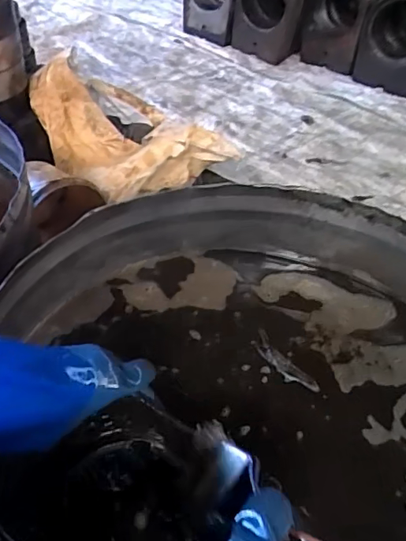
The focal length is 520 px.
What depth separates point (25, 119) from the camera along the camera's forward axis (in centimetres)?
107.0

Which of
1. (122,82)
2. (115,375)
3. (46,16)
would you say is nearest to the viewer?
(115,375)

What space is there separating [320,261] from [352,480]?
0.911ft

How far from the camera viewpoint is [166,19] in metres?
1.626

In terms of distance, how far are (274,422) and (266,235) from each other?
0.239 meters

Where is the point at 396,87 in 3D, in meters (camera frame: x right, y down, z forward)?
(0.539, -0.512, 1.494)

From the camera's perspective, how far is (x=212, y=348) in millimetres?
575

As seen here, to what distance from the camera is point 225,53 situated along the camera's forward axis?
5.121 ft

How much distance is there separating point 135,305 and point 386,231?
11.95 inches

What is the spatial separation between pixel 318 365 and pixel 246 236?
0.601 feet

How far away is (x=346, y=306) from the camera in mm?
645

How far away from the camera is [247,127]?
133.1 centimetres

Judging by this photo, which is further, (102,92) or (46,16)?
(46,16)

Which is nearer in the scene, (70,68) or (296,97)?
(70,68)

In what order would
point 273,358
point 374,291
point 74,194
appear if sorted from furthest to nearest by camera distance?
point 74,194 > point 374,291 > point 273,358

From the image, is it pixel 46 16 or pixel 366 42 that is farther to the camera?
pixel 46 16

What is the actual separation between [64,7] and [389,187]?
121.1 cm

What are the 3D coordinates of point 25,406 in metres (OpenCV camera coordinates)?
(-0.109, 0.084, 0.315)

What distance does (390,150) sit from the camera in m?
1.325

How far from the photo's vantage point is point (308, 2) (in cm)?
146.1

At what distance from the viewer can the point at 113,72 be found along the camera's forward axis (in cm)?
144.3

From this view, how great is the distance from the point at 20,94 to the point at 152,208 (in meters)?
0.619

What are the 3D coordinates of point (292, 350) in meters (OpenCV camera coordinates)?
(0.099, 0.089, 0.594)
